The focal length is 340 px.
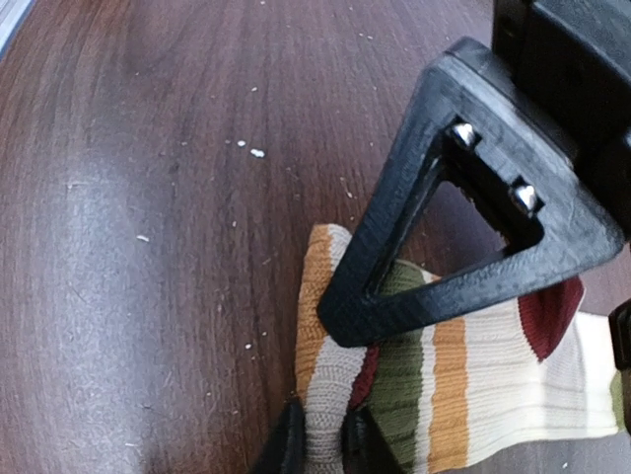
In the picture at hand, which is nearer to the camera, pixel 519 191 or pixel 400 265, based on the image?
pixel 519 191

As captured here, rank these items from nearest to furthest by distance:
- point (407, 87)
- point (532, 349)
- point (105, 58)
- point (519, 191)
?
point (519, 191)
point (105, 58)
point (532, 349)
point (407, 87)

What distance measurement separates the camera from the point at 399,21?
190mm

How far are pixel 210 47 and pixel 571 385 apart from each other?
9.99 inches

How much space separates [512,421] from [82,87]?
231mm

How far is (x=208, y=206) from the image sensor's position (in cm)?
10.8

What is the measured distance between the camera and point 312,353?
0.306 feet

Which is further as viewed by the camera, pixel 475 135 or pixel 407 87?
pixel 407 87

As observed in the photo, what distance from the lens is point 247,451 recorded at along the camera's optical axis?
0.086m

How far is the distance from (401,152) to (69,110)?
12.3 cm

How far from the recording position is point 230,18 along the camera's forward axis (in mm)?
140

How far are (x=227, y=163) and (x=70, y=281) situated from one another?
0.068 meters

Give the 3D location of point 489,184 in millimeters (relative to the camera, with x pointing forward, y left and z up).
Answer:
(74, -42, 12)

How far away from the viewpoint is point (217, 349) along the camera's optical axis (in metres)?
0.094

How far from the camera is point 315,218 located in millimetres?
120

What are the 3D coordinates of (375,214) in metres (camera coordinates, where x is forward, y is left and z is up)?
(0.085, -0.014, 0.005)

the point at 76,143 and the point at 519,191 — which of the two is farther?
the point at 76,143

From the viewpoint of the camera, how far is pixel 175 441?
0.262 feet

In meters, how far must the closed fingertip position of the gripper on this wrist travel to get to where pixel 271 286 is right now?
0.044

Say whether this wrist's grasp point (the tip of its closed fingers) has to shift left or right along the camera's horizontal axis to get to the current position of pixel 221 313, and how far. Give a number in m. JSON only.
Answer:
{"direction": "left", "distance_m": 0.032}

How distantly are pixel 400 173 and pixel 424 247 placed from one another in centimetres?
6.0

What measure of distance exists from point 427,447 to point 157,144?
14.7cm

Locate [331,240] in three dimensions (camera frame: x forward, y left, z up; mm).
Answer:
(110, -4, -2)

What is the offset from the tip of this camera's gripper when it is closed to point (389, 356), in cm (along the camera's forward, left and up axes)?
(1.5, -2.2, 1.3)

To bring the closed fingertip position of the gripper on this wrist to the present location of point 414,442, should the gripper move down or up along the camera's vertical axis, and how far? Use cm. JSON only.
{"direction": "down", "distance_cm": 1.9}

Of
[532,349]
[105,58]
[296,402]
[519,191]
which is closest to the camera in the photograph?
[519,191]

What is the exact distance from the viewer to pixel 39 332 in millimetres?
75
